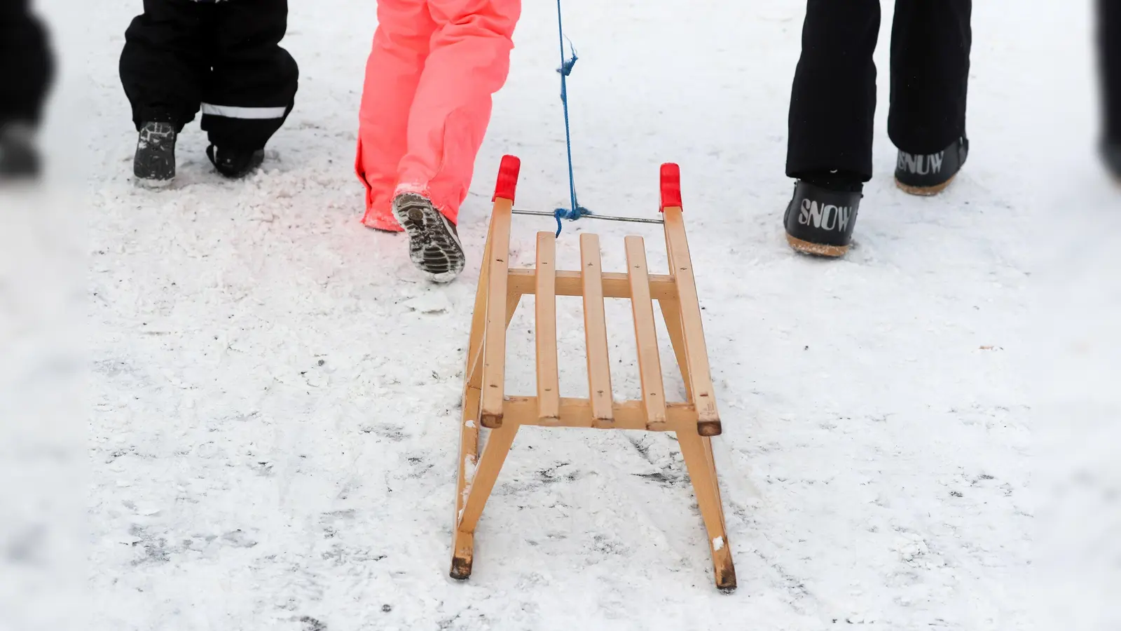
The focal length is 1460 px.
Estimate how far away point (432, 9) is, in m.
2.800
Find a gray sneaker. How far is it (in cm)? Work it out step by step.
Position in the image: (429, 237)
Edges: (403, 193), (454, 278)
Size in pixels = sqrt((454 - 403)^2 + (278 - 193)^2) = 99 px
True size ≈ 18.5 cm
Depth = focal length * true size / size in pixels = 1460 * 18.5 / 99 = 272.8 cm
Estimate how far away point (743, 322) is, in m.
2.751
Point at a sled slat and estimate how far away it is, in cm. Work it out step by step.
Position in the image: (692, 321)
Edges: (672, 207), (710, 433)
Size in pixels = sqrt((710 - 672)^2 + (433 - 207)^2) = 229 px
True size ≈ 34.9 cm
Depth = focal length * true size / size in pixels = 1460 * 34.9 / 229 = 222.5 cm
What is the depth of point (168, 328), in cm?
260.7
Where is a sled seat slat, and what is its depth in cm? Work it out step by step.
Position in the image: (497, 318)
Edges: (490, 425), (501, 199)
Size in pixels = sqrt((501 - 490)^2 + (425 - 199)^2) = 226 px
True size ≈ 34.0 cm
Depth = focal length * true size / size in pixels = 1460 * 34.0 / 226 = 219.6 cm
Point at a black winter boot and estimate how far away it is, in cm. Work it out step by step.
Position in the image: (823, 214)
Edges: (804, 253), (843, 173)
Size in pixels = sqrt((843 - 804)^2 + (253 - 173)^2) = 89 px
True size ≈ 18.0 cm
Depth = focal length * true size / size in pixels = 1460 * 18.0 / 89 = 295.3 cm
